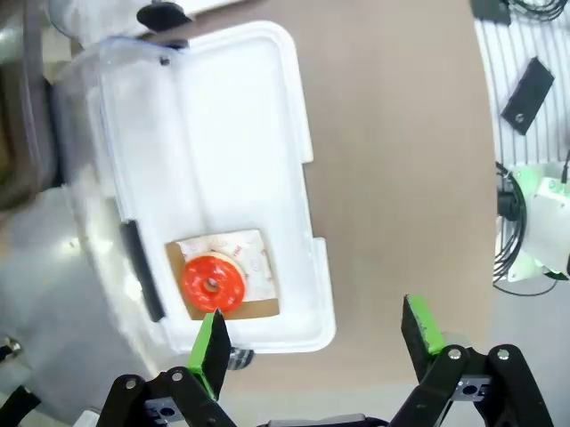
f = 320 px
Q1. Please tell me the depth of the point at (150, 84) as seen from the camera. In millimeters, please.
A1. Around 384 millimeters.

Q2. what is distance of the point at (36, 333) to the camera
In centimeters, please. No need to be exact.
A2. Around 204 centimeters.

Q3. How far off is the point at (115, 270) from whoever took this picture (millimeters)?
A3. Around 263 millimeters.

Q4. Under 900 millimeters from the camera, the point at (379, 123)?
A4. Yep.

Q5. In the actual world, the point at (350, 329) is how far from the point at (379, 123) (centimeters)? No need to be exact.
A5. Around 30 centimeters.

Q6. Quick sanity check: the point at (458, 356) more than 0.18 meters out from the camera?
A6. Nope.

